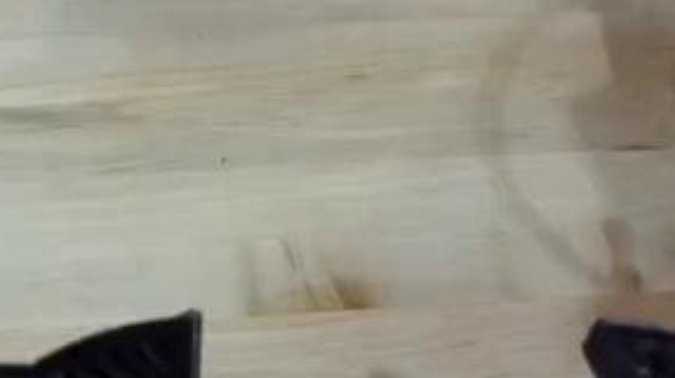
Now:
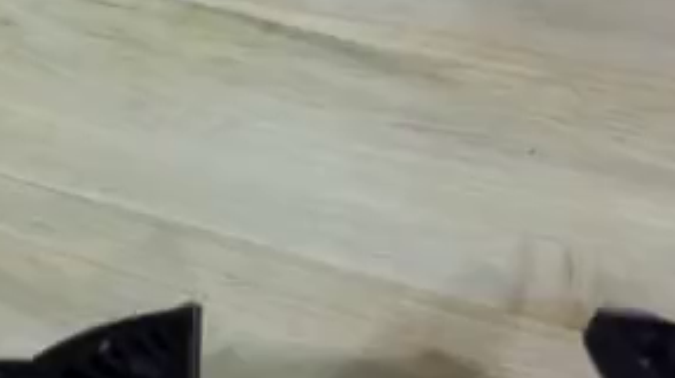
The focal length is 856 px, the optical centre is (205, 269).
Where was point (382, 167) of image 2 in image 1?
[92, 218]
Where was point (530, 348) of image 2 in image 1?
[279, 342]
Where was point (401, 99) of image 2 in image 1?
[89, 148]
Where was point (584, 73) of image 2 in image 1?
[247, 75]
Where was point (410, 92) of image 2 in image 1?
[96, 139]
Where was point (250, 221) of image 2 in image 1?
out of view
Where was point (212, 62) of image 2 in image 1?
out of view
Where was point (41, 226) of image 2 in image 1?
out of view
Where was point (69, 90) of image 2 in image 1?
out of view
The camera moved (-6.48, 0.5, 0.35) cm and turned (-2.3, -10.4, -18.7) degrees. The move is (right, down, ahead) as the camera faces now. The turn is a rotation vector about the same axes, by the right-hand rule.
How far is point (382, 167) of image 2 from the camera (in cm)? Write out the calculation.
In image 1: (92, 218)
Lens distortion: small
With the camera's turn undone = (92, 218) rotated by (2.3, 10.4, 18.7) degrees = (273, 176)
Parallax in x = 273 - 382 = -109 px
Pixels from centre = 273 - 205 = 68 px
Depth = (focal length * move right - pixels from centre * move ahead) / parallax = (856 * (-6.48) - 68 * 0.35) / (-109) = (-5546.88 - 23.8) / (-109) = -5570.68 / (-109) = 51.1 cm
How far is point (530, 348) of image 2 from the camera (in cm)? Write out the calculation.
In image 1: (279, 342)
Lens distortion: small
With the camera's turn undone = (279, 342) rotated by (2.3, 10.4, 18.7) degrees = (414, 356)
Parallax in x = 414 - 530 = -116 px
Pixels from centre = 414 - 205 = 209 px
Depth = (focal length * move right - pixels from centre * move ahead) / parallax = (856 * (-6.48) - 209 * 0.35) / (-116) = (-5546.88 - 73.15) / (-116) = -5620.03 / (-116) = 48.4 cm
